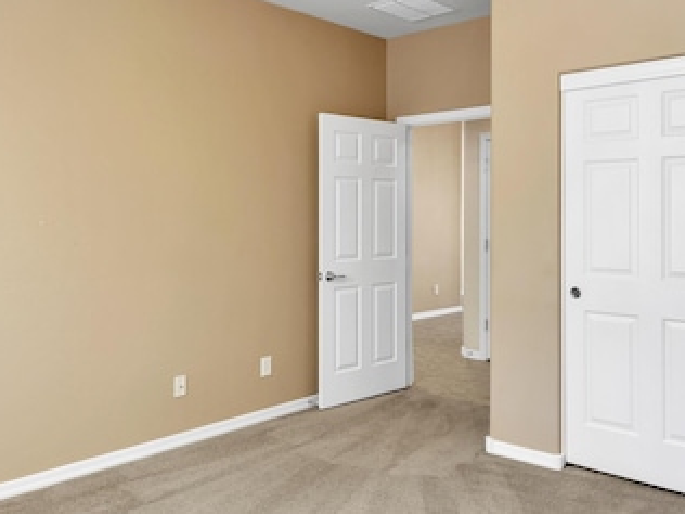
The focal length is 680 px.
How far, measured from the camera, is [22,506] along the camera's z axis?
3.28 metres

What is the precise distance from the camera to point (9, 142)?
11.2 ft

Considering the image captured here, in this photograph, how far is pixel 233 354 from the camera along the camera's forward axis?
4324 mm

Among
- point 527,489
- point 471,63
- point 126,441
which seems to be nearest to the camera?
point 527,489

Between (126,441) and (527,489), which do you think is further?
(126,441)

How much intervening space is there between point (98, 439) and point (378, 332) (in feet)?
6.68

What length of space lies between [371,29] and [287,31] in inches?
27.9

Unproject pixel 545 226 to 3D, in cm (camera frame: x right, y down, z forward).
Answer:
(106, -16, 348)

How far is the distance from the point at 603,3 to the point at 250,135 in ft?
7.29

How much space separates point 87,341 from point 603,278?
2652 millimetres

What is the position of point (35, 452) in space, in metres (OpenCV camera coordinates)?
(-1.47, 0.95, 3.51)

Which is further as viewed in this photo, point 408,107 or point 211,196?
point 408,107

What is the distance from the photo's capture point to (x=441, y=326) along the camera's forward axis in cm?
826

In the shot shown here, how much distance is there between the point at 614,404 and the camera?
325 centimetres

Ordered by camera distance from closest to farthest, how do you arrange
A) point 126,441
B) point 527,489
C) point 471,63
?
point 527,489
point 126,441
point 471,63

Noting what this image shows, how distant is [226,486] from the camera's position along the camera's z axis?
11.1 ft

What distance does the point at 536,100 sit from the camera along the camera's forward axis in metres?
3.50

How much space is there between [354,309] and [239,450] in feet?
4.45

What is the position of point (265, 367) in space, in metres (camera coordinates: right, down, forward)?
(-0.48, 0.72, 4.50)

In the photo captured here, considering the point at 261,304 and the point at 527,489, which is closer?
the point at 527,489

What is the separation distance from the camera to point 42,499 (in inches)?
132

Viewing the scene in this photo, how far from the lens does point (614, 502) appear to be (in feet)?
9.82

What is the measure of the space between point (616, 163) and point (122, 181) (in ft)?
8.42
